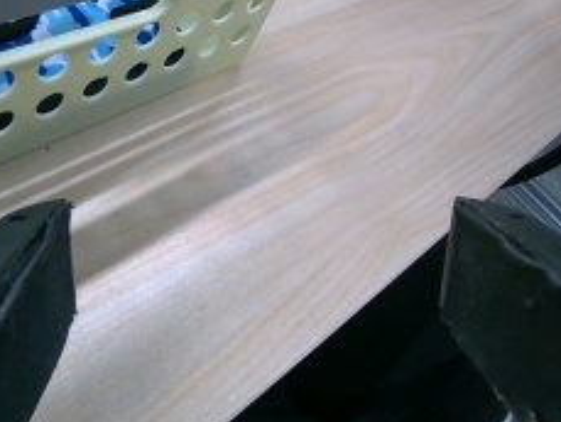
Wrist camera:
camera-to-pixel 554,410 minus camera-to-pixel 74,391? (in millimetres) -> -51 mm
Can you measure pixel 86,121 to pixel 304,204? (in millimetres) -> 78 mm
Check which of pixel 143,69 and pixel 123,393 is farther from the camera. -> pixel 143,69
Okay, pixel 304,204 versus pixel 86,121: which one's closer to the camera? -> pixel 86,121
